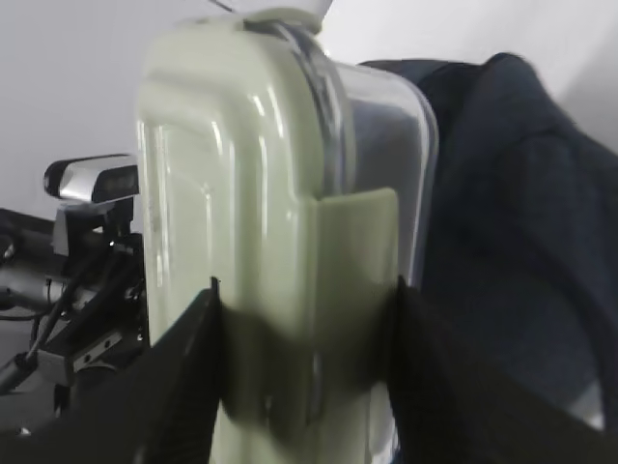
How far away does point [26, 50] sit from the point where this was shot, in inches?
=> 25 in
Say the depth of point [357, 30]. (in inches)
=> 25 in
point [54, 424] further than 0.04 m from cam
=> yes
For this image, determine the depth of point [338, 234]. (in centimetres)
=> 9 cm
